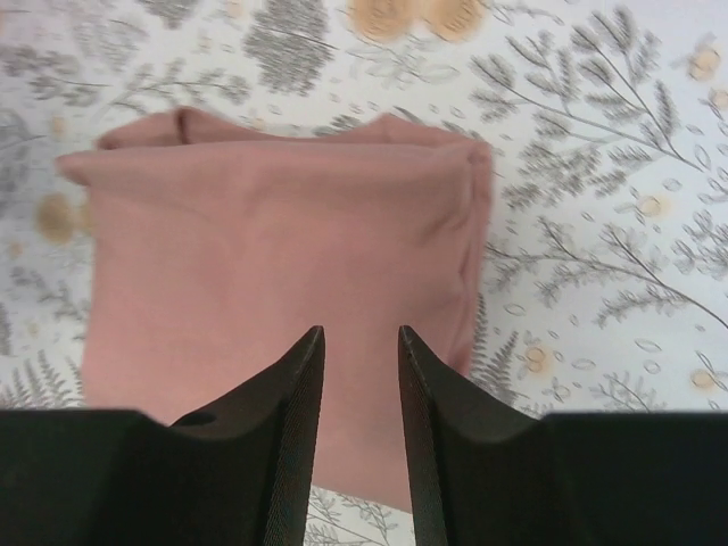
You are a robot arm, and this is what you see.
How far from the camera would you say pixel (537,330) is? Approximately 241 millimetres.
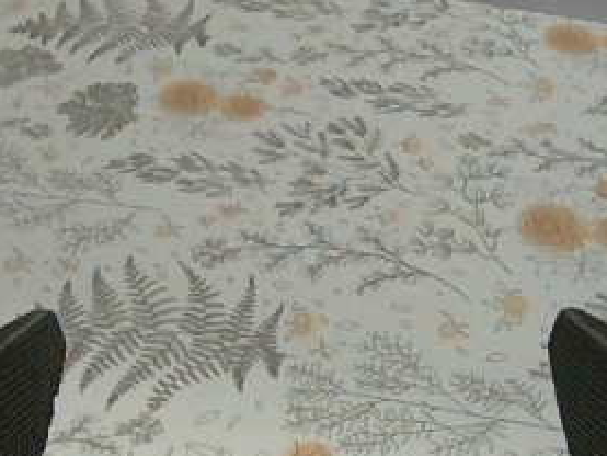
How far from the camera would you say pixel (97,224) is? Approximately 519 millimetres.
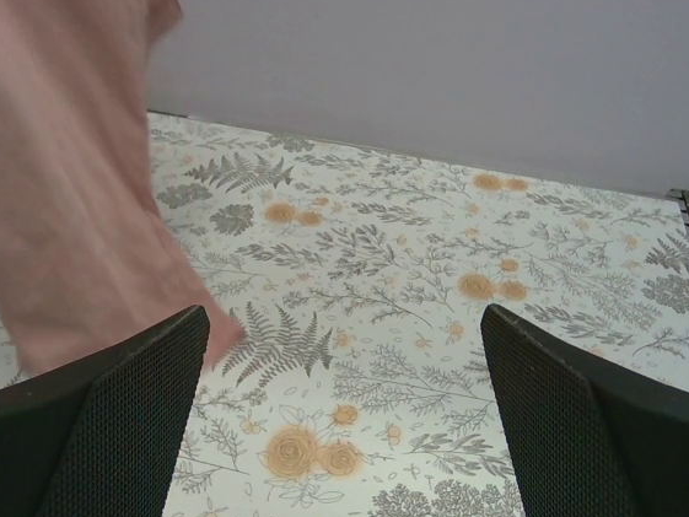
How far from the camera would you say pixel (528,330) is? Approximately 117 millimetres.
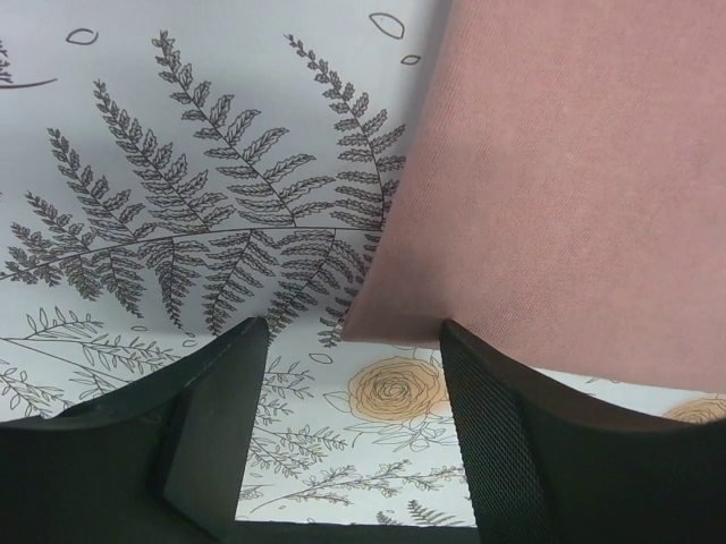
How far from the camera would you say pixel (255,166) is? Approximately 117 millimetres.
